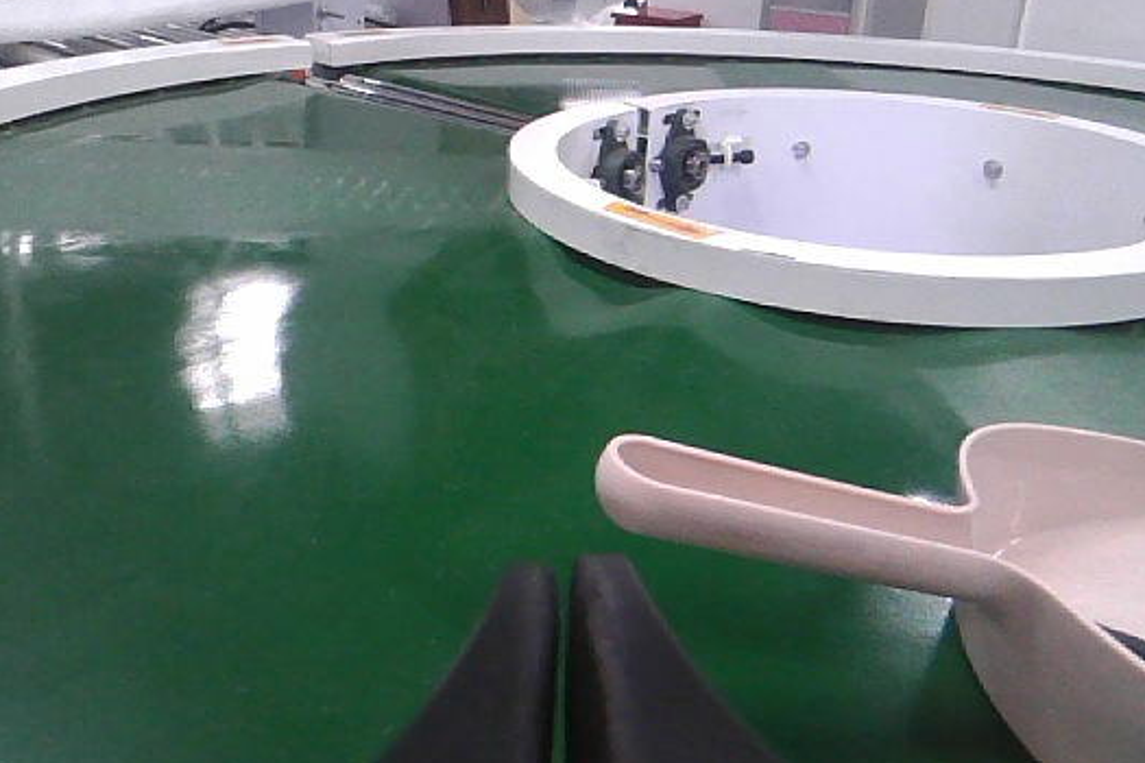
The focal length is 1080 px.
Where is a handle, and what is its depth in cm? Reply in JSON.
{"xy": [668, 491], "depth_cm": 28.6}
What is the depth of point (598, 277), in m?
0.702
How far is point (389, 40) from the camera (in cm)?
143.6
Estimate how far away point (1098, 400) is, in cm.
56.2
